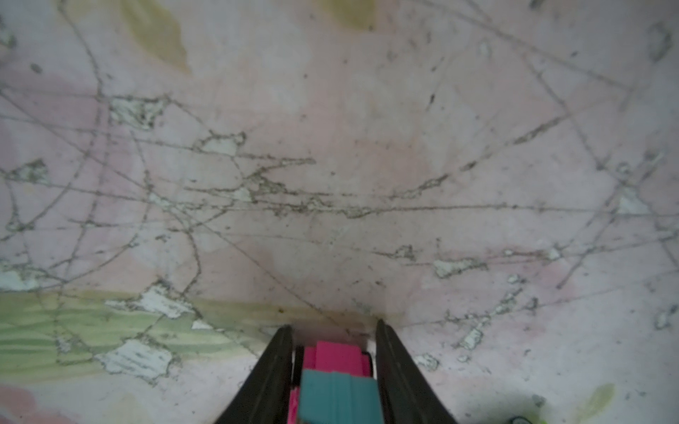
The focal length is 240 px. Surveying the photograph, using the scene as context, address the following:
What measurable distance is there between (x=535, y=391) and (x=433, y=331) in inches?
2.70

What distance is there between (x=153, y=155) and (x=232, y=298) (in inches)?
2.08

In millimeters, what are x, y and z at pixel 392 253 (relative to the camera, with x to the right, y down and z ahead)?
(21, 16, 88)

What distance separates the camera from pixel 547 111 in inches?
2.97

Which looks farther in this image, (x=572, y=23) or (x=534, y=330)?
(x=534, y=330)

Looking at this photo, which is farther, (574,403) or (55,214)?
(574,403)

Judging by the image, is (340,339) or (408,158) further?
(340,339)

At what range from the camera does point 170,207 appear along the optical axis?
7.8 centimetres

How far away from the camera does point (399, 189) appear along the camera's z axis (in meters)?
0.08

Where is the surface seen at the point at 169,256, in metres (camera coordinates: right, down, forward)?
(-0.058, 0.017, 0.084)

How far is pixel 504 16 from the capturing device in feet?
0.22

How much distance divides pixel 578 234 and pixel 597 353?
0.214 ft

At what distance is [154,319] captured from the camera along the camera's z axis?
0.09 m

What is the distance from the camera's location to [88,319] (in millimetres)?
90

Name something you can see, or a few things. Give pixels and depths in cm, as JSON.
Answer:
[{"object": "pink car", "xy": [338, 357], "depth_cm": 9.0}]

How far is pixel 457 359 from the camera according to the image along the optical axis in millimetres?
107

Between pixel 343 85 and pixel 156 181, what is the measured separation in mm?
65

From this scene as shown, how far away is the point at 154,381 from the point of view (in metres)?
0.10
